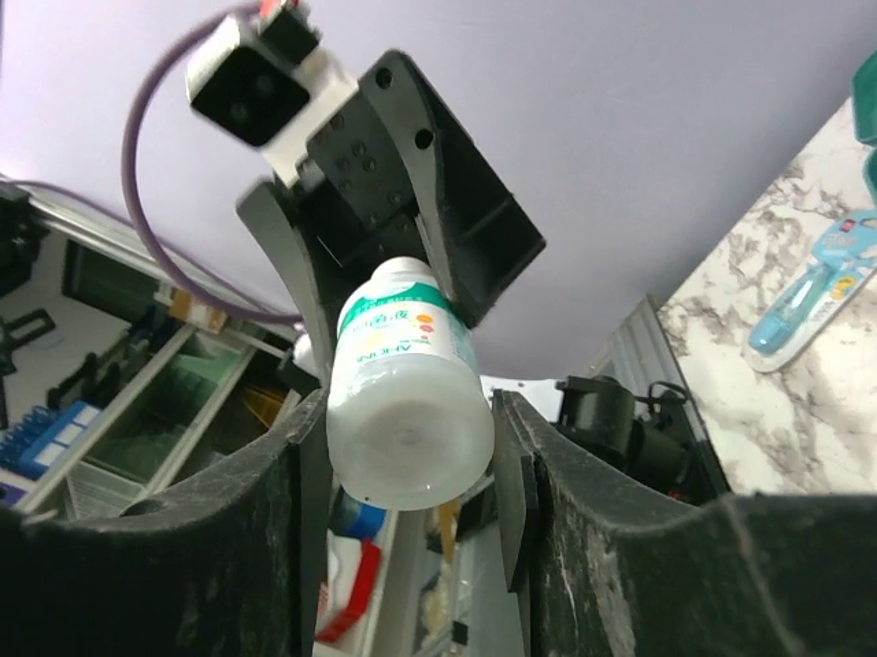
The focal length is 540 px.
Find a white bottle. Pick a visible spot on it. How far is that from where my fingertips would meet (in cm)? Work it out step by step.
Where the fingertips would meet: at (416, 397), depth ~ 14.9 cm
White bottle: at (409, 420), depth ~ 13.1 cm
Forward = object depth - fingertip depth = 13.1 - 14.9 = -1.8 cm
Right of the fingertips ~ -0.1 cm
Down from the fingertips ~ 0.3 cm
Distance = sqrt(forward**2 + right**2 + down**2) = sqrt((-1.8)**2 + (-0.1)**2 + 0.3**2) = 1.8 cm
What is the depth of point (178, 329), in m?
2.56
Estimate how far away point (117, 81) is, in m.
0.67
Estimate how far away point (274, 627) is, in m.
0.08
